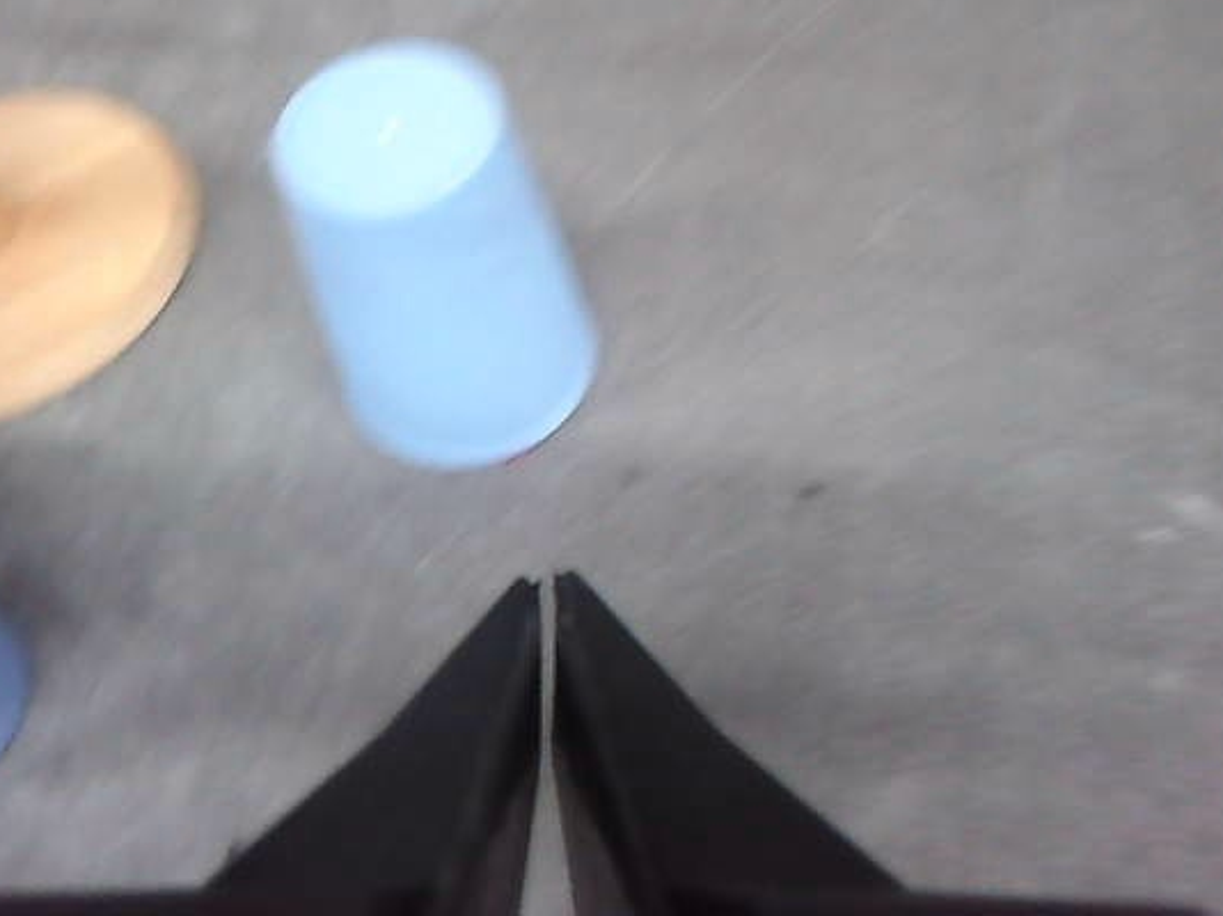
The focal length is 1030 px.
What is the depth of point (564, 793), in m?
0.107
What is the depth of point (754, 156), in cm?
37.6
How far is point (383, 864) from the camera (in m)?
0.069
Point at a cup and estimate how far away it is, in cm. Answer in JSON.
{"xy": [445, 287], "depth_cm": 26.3}
